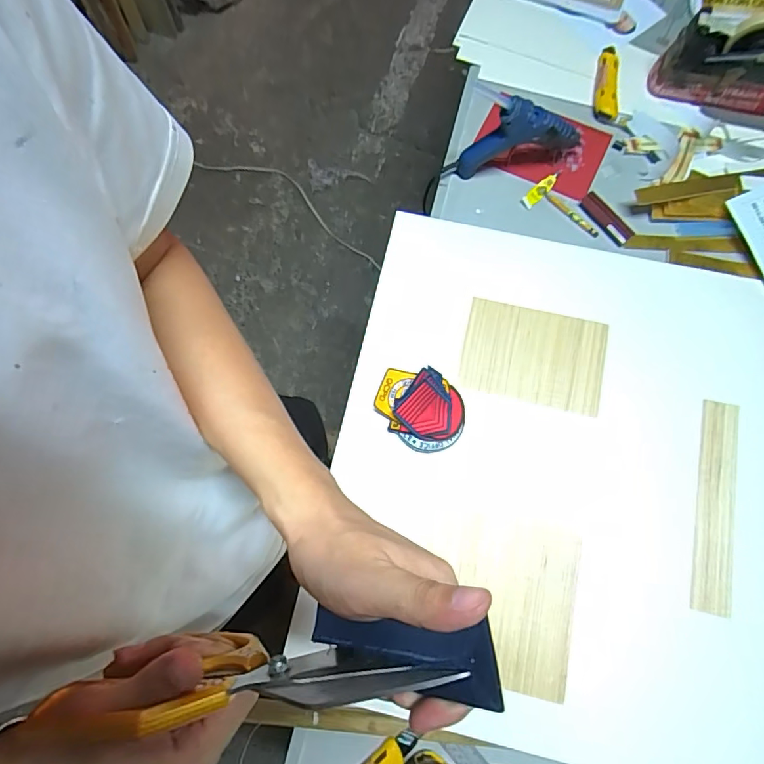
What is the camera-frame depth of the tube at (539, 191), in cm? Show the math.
Edge pixels: (523, 205), (558, 174)
Actual size across the view ≈ 7.4 cm
Apparent size = sqrt((558 - 523)^2 + (205 - 174)^2) = 47 px
Focal length ≈ 480 px
Distance from the camera = focal length * actual size / apparent size = 480 * 7.4 / 47 = 75.6 cm
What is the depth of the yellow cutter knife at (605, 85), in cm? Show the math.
Edge pixels: (606, 47), (605, 122)
Actual size across the view ≈ 12.3 cm
Apparent size = sqrt((606 - 605)^2 + (122 - 47)^2) = 75 px
Distance from the camera = focal length * actual size / apparent size = 480 * 12.3 / 75 = 78.7 cm
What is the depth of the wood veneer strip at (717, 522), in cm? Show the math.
Edge pixels: (718, 402), (710, 614)
Actual size across the view ≈ 27.3 cm
Apparent size = sqrt((718 - 710)^2 + (614 - 402)^2) = 212 px
Distance from the camera = focal length * actual size / apparent size = 480 * 27.3 / 212 = 61.8 cm
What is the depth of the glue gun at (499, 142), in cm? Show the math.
Edge pixels: (439, 174), (580, 134)
Actual size across the view ≈ 21.2 cm
Apparent size = sqrt((580 - 439)^2 + (174 - 134)^2) = 147 px
Distance from the camera = focal length * actual size / apparent size = 480 * 21.2 / 147 = 69.2 cm
